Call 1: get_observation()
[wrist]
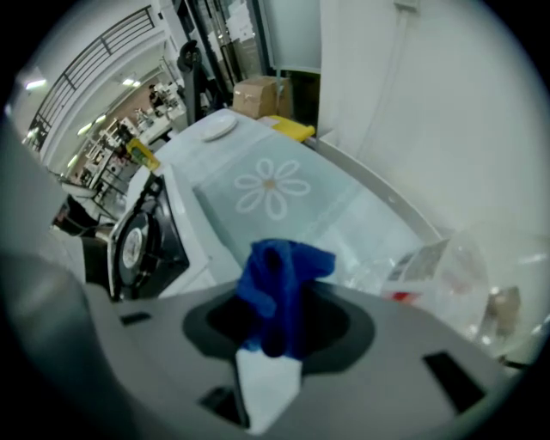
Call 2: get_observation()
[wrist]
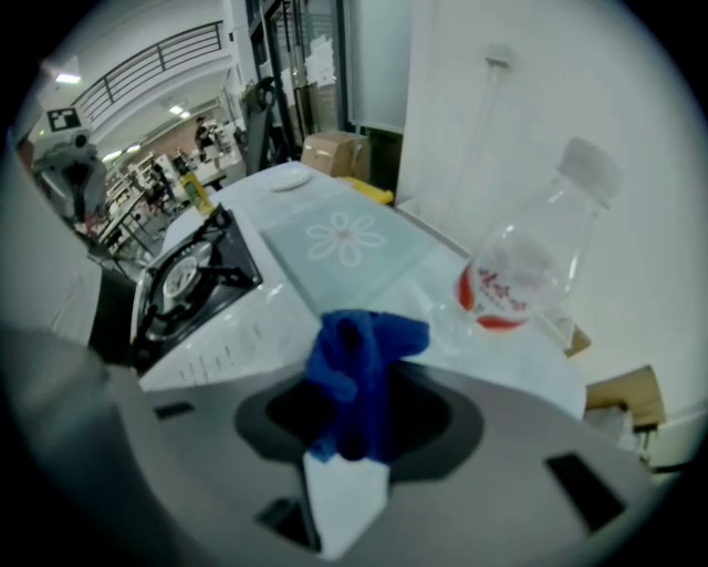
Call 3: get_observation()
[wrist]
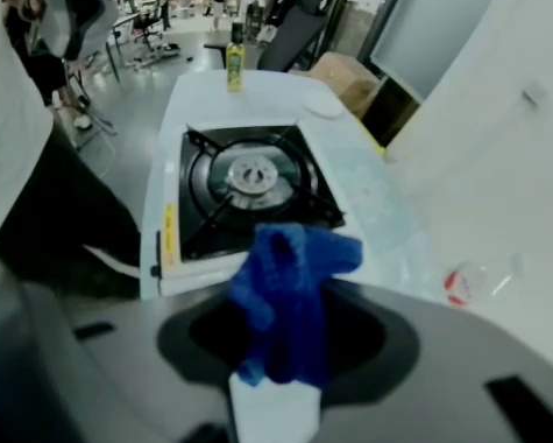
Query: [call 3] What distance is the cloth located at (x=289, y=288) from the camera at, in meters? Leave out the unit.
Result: 0.090
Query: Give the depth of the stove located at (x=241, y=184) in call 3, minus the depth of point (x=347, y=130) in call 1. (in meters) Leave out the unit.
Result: -0.402
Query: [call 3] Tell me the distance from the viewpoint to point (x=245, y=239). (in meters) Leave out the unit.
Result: 0.207
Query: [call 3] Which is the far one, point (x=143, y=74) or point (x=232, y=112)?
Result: point (x=143, y=74)
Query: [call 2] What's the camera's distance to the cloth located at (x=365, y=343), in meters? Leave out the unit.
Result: 0.083
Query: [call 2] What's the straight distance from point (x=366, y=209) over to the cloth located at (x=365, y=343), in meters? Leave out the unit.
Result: 0.335
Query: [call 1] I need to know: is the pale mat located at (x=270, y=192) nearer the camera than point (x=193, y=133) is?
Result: yep
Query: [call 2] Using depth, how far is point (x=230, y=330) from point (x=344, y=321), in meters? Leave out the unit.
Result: 0.112
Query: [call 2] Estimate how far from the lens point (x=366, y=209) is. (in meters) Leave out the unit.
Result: 0.360
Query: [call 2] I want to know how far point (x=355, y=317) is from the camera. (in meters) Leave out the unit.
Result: 0.093
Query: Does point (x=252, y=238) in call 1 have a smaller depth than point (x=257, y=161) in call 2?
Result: yep
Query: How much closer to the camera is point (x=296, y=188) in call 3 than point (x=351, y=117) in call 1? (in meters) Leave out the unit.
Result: 0.330
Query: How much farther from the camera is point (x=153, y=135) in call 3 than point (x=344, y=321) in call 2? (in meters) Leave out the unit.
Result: 1.110
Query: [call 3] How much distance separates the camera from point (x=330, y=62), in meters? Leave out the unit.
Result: 0.964
